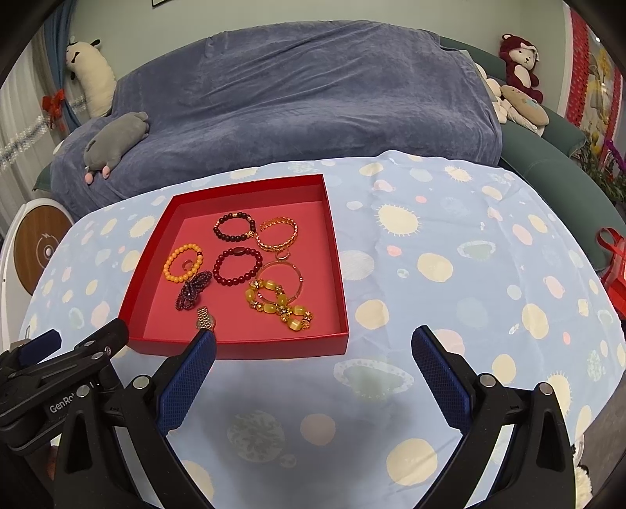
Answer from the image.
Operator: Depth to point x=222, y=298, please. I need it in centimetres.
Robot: 26.4 cm.
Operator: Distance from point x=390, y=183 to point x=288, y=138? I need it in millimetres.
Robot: 554 mm.
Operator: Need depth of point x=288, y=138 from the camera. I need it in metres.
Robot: 0.786 m.
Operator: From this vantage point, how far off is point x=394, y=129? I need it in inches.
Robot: 31.1 in.
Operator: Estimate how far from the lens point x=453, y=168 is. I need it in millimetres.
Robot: 430 mm.
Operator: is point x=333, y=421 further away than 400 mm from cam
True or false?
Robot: False.
